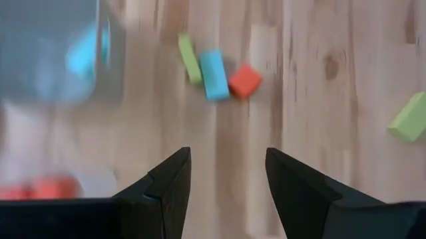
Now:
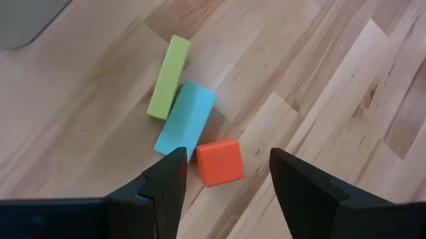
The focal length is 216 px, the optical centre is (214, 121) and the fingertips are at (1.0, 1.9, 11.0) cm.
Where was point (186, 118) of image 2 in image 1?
[212, 72]
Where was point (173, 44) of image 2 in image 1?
[181, 41]
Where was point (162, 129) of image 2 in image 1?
[204, 86]
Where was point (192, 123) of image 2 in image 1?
[217, 73]
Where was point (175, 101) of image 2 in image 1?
[201, 68]
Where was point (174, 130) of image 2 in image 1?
[210, 82]
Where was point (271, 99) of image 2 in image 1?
[253, 30]
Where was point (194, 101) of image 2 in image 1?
[210, 61]
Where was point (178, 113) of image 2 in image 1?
[206, 72]
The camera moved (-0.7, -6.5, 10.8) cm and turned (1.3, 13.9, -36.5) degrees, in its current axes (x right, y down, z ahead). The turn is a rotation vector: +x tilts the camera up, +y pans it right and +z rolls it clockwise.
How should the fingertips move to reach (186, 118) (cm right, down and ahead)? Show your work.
In image 1: (212, 72)
Lens distortion: small
Corrected for the turn = (212, 72) rotated by (-1.3, -13.9, 36.5) degrees = (191, 68)
Parallax in y = 68 - 118 = -50 px
Pixels from centre = 68 - 121 = -53 px
Depth = (focal length · move down - pixels from centre · move ahead) / parallax = (216 · (-6.5) - (-53) · 10.8) / (-50) = (-1404 - (-572.4)) / (-50) = -831.6 / (-50) = 16.6 cm
Right of the camera = (x - centre x) · depth / focal length = (186 - 214) · 16.6 / 216 = -2.2 cm
Down from the camera = (y - centre y) · depth / focal length = (118 - 121) · 16.6 / 216 = -0.2 cm
Offset = (right, down, depth) - fingertips = (-2.2, -0.2, 16.6) - (1.0, 1.9, 11.0) = (-3.2, -2.1, 5.6) cm
Between the fingers? no
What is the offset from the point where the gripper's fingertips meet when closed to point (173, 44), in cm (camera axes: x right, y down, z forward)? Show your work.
In image 1: (181, 41)
Lens distortion: small
Corrected for the turn = (181, 41) rotated by (-1.3, -13.9, 36.5) degrees = (185, 23)
Parallax in y = 23 - 44 = -21 px
Pixels from centre = 23 - 121 = -98 px
Depth = (focal length · move down - pixels from centre · move ahead) / parallax = (216 · (-6.5) - (-98) · 10.8) / (-21) = (-1404 - (-1058.4)) / (-21) = -345.6 / (-21) = 16.5 cm
Right of the camera = (x - centre x) · depth / focal length = (173 - 214) · 16.5 / 216 = -3.1 cm
Down from the camera = (y - centre y) · depth / focal length = (44 - 121) · 16.5 / 216 = -5.9 cm
Offset = (right, down, depth) - fingertips = (-3.1, -5.9, 16.5) - (1.0, 1.9, 11.0) = (-4.1, -7.8, 5.5) cm
Between the fingers? no
